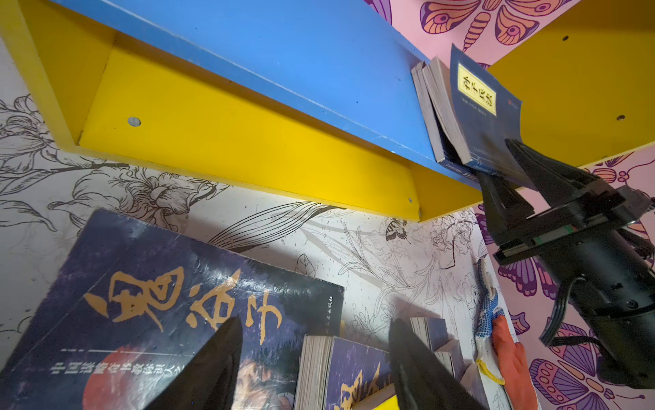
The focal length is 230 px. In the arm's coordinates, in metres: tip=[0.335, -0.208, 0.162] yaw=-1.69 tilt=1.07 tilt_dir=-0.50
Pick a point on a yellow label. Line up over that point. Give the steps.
Yellow label: pixel (477, 89)
Where the gripper would land: (217, 332)
Error right in the picture ≈ 0.209 m
Error up in the picture ≈ 0.239 m
Picture right, in the arm's axes = (cos(yaw), sin(yaw)) = (cos(-1.69), sin(-1.69)) = (-0.119, -0.993)
Picture up, in the arm's axes = (-sin(yaw), cos(yaw)) = (0.993, -0.119)
Move = error right × picture right + error up × picture up = 0.209 × (-0.119, -0.993) + 0.239 × (0.993, -0.119) = (0.212, -0.236) m
New position = tip + move = (0.335, -0.208) + (0.212, -0.236) = (0.547, -0.444) m
Length of the move = √(0.212² + (-0.236)²) = 0.317 m
Lined up to begin with (within 0.02 m)? 0.317 ≥ 0.02, so no
